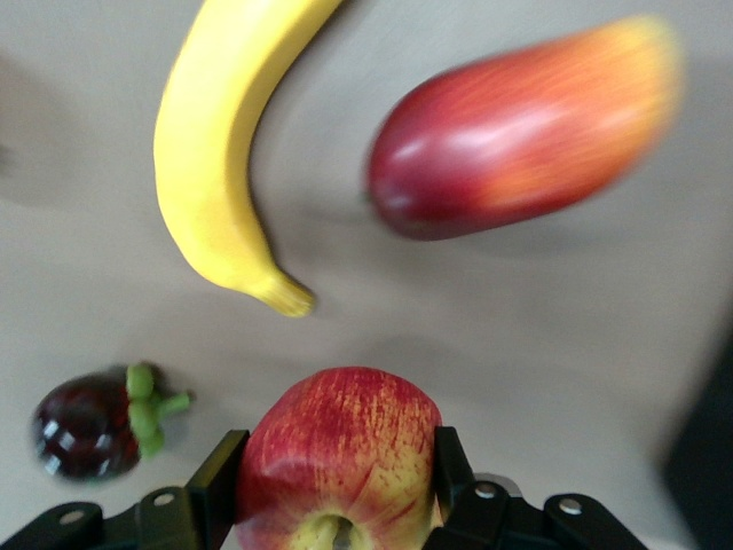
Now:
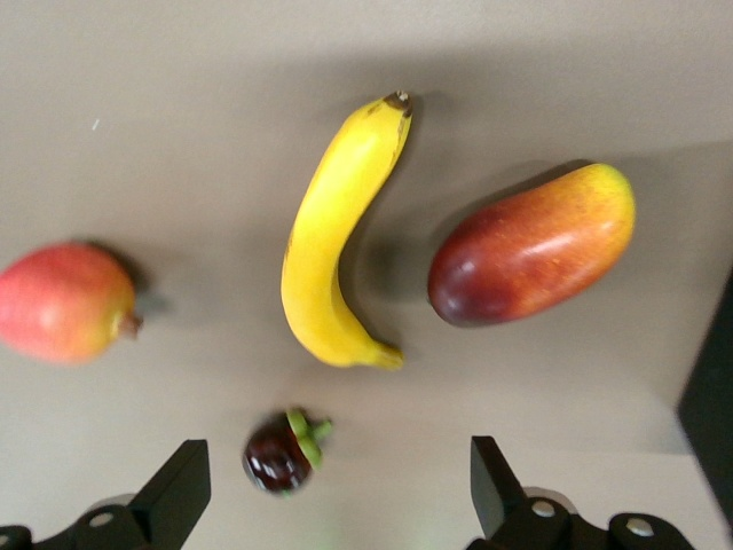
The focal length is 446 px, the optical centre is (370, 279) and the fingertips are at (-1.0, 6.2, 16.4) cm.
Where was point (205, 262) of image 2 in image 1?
[70, 102]
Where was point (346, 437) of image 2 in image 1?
[208, 427]
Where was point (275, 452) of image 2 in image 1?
[88, 414]
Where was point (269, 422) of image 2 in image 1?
[98, 374]
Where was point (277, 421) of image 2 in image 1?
[111, 373]
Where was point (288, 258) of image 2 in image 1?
[168, 89]
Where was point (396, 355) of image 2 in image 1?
[303, 299]
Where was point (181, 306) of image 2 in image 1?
[22, 168]
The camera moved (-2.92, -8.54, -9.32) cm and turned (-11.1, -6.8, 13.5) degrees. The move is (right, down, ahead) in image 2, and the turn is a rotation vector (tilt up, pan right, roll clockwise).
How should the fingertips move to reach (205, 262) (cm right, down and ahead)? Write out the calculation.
Same point in image 1: (70, 102)
Lens distortion: small
Without the rotation = (70, 102) rotated by (11.1, 6.8, -13.5) degrees = (79, 85)
Shift in y = 85 - 262 = -177 px
Pixels from centre = 85 - 279 = -194 px
Depth = (focal length * move down - pixels from centre * move ahead) / shift = (446 * (-8.54) - (-194) * (-9.32)) / (-177) = (-3808.84 - 1808.08) / (-177) = -5616.92 / (-177) = 31.7 cm
Right of the camera = (x - centre x) * depth / focal length = (205 - 370) * 31.7 / 446 = -11.7 cm
Down from the camera = (y - centre y) * depth / focal length = (262 - 279) * 31.7 / 446 = -1.2 cm
Offset = (right, down, depth) - fingertips = (-11.7, -1.2, 31.7) - (-1.0, 6.2, 16.4) = (-10.7, -7.4, 15.3) cm
Between the fingers? no
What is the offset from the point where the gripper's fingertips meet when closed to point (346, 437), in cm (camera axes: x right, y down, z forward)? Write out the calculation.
Same point in image 1: (208, 427)
Lens distortion: small
Without the rotation = (208, 427) rotated by (11.1, 6.8, -13.5) degrees = (297, 358)
Shift in y = 358 - 437 = -79 px
Pixels from centre = 358 - 279 = 79 px
Depth = (focal length * move down - pixels from centre * move ahead) / shift = (446 * (-8.54) - 79 * (-9.32)) / (-79) = (-3808.84 - (-736.28)) / (-79) = -3072.56 / (-79) = 38.9 cm
Right of the camera = (x - centre x) * depth / focal length = (346 - 370) * 38.9 / 446 = -2.1 cm
Down from the camera = (y - centre y) * depth / focal length = (437 - 279) * 38.9 / 446 = 13.8 cm
Offset = (right, down, depth) - fingertips = (-2.1, 13.8, 38.9) - (-1.0, 6.2, 16.4) = (-1.1, 7.6, 22.5) cm
Between the fingers? no
